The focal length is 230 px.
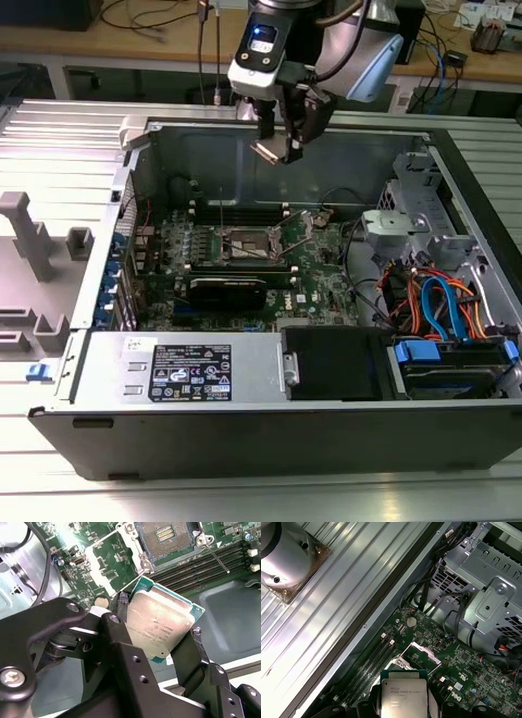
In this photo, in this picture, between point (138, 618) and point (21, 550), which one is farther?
point (21, 550)

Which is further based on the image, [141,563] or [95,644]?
[141,563]

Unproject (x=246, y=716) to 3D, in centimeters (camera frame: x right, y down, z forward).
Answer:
(5.5, 4.5, 10.4)

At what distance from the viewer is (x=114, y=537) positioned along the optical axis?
0.28 meters

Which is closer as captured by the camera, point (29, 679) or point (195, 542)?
point (29, 679)

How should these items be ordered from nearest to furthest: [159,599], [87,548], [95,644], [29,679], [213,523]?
[29,679] → [95,644] → [159,599] → [87,548] → [213,523]

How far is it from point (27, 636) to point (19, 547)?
267 millimetres

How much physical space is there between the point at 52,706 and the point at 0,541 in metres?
0.22

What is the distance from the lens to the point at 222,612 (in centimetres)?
26.9

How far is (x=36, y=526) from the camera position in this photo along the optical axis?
0.921 ft

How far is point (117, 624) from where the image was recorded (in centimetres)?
11.3

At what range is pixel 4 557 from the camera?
1.017 ft

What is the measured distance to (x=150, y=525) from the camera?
271 millimetres

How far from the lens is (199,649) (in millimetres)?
136

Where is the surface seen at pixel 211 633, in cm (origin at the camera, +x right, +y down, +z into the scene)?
(8.6, 1.5, 24.4)

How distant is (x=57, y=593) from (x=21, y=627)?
27.3 cm

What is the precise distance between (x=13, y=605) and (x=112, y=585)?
0.13 metres

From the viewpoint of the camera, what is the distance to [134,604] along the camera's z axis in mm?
142

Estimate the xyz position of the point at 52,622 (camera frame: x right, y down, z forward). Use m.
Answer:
(-0.031, 0.001, 0.092)

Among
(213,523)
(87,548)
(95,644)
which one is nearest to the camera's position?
(95,644)

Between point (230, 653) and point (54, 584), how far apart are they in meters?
0.25

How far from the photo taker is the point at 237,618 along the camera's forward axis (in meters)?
0.25
